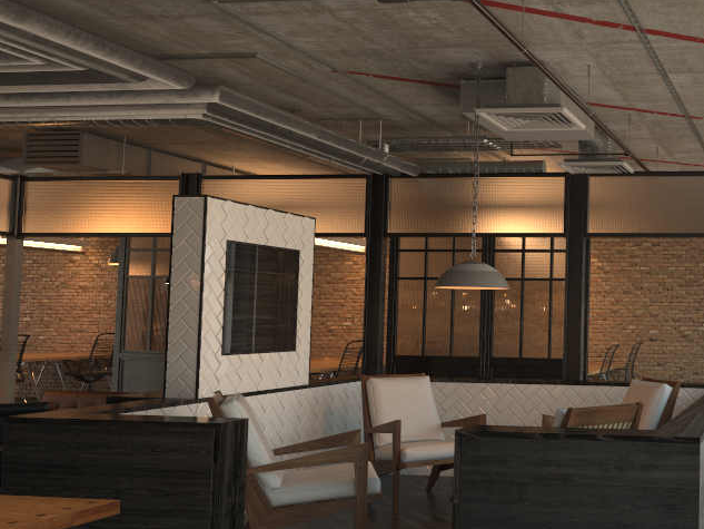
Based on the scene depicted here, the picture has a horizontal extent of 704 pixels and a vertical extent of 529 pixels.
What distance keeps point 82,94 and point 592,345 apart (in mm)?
8248

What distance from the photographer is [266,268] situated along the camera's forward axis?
23.5ft

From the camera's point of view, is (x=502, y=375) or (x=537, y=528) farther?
(x=502, y=375)

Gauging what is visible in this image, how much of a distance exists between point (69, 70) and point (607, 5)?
3.19m

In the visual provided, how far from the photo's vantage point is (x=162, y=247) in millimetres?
11707

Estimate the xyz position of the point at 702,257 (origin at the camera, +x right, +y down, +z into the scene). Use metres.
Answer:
(4.77, -0.10, 12.41)

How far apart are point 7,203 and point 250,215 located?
4887mm

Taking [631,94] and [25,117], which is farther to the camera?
[25,117]

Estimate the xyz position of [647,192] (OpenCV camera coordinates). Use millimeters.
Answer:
(2611, -672, 8201)

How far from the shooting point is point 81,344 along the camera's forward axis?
16804mm

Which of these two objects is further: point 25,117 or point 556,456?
point 25,117

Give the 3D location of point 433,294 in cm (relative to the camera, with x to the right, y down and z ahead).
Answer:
(84, 32, 1023)

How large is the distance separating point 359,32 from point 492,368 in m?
4.79

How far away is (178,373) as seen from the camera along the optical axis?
6.55 meters

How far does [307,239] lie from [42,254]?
34.5ft

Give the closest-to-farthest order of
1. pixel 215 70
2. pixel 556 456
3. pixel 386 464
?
pixel 556 456 < pixel 386 464 < pixel 215 70

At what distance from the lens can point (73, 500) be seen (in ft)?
10.7

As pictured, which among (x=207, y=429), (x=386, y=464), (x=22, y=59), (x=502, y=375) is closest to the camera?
(x=207, y=429)

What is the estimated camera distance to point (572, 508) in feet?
13.7

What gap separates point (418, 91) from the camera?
745 cm

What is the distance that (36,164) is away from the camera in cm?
1027

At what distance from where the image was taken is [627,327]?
506 inches

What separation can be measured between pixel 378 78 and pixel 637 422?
344 centimetres
